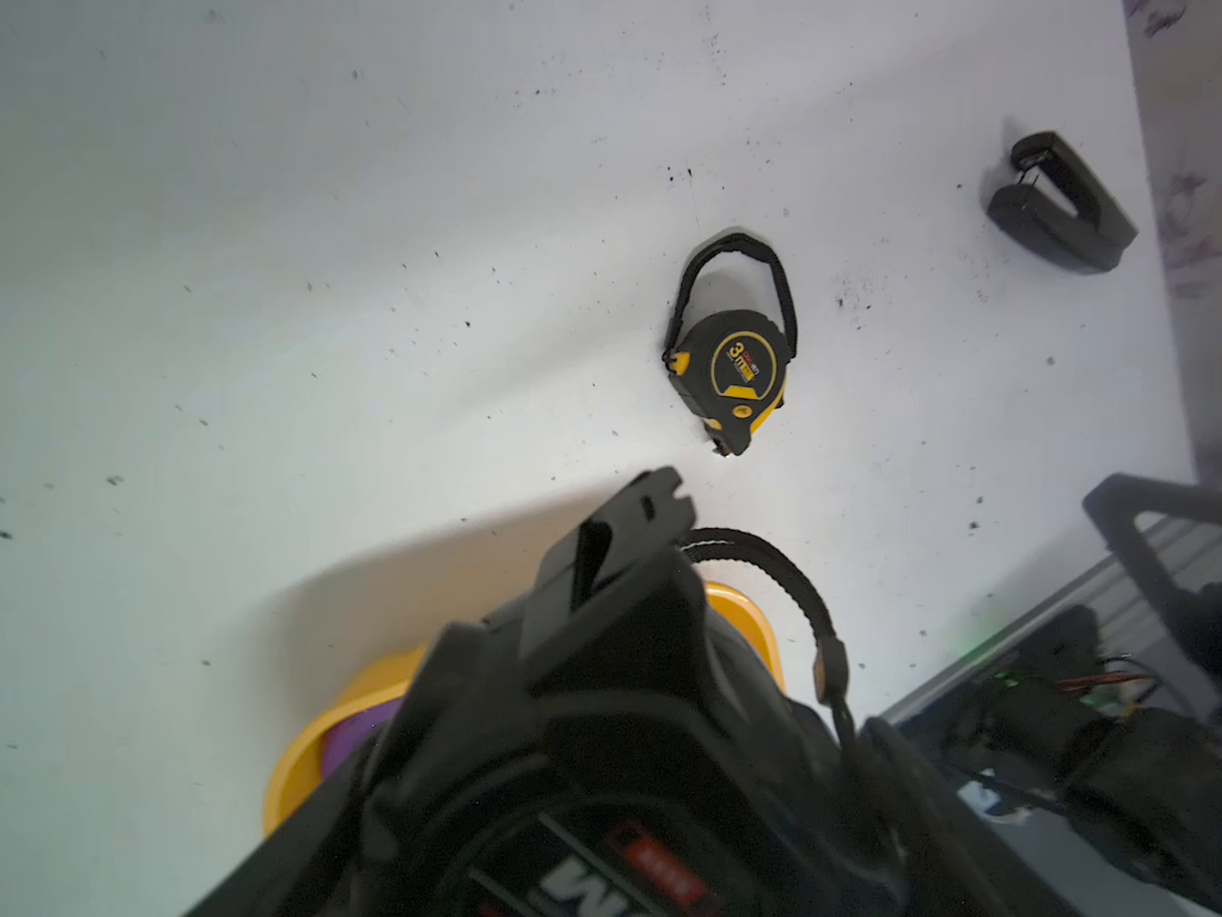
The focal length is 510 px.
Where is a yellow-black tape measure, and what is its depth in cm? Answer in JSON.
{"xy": [731, 358], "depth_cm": 27.9}
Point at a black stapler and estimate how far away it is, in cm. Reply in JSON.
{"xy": [1082, 240], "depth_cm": 34.3}
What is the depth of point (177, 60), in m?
0.228
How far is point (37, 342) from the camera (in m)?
0.226
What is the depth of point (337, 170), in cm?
24.8
